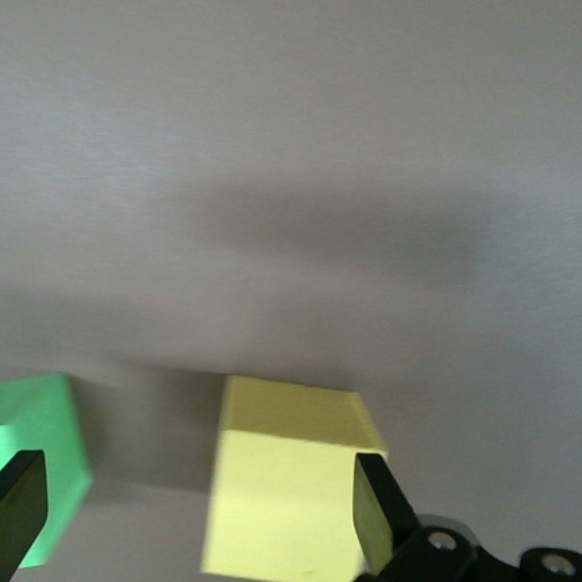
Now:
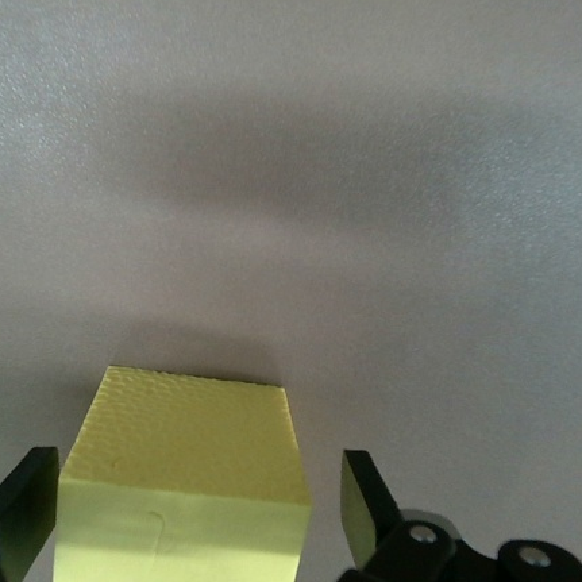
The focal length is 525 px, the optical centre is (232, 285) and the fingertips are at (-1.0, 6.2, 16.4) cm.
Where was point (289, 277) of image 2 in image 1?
[356, 311]
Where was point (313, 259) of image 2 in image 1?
[372, 299]
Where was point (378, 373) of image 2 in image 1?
[424, 382]
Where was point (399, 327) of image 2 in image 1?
[437, 349]
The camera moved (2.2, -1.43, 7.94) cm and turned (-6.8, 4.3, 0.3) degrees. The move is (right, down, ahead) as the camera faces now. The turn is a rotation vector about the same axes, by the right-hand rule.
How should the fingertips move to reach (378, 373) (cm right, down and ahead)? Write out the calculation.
In image 1: (424, 382)
Lens distortion: small
With the camera's turn undone = (424, 382) rotated by (6.8, -4.3, -0.3) degrees = (378, 316)
Shift in y = 316 - 373 = -57 px
Pixels from centre = 316 - 285 = 31 px
Depth = (focal length * move down - pixels from centre * move ahead) / shift = (525 * (-1.43) - 31 * 7.94) / (-57) = (-750.75 - 246.14) / (-57) = -996.89 / (-57) = 17.5 cm
Right of the camera = (x - centre x) * depth / focal length = (378 - 232) * 17.5 / 525 = 4.9 cm
Down from the camera = (y - centre y) * depth / focal length = (373 - 285) * 17.5 / 525 = 2.9 cm
Offset = (right, down, depth) - fingertips = (4.9, 2.9, 17.5) - (-1.0, 6.2, 16.4) = (5.9, -3.3, 1.1) cm
Between the fingers? no
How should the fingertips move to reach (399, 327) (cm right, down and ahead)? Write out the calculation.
In image 1: (437, 349)
Lens distortion: small
With the camera's turn undone = (437, 349) rotated by (6.8, -4.3, -0.3) degrees = (392, 285)
Shift in y = 285 - 327 = -42 px
Pixels from centre = 285 - 285 = 0 px
Depth = (focal length * move down - pixels from centre * move ahead) / shift = (525 * (-1.43) - 0 * 7.94) / (-42) = (-750.75 - 0) / (-42) = -750.75 / (-42) = 17.9 cm
Right of the camera = (x - centre x) * depth / focal length = (399 - 232) * 17.9 / 525 = 5.7 cm
Down from the camera = (y - centre y) * depth / focal length = (327 - 285) * 17.9 / 525 = 1.4 cm
Offset = (right, down, depth) - fingertips = (5.7, 1.4, 17.9) - (-1.0, 6.2, 16.4) = (6.7, -4.8, 1.5) cm
Between the fingers? no
